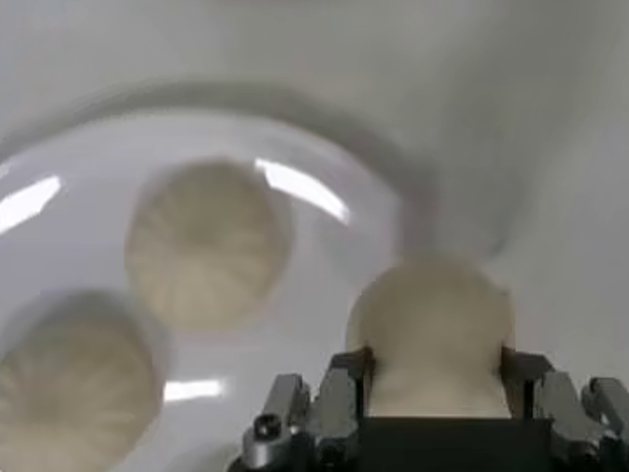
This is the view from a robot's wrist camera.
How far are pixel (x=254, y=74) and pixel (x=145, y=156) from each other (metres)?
Close to 0.089 m.
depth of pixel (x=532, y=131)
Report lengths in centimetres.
40.3 cm.
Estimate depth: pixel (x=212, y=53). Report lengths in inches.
Approximately 15.7 in.
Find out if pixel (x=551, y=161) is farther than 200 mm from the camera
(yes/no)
Yes
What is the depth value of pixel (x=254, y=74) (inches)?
About 15.7 in.
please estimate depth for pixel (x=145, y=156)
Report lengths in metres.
Approximately 0.389 m.
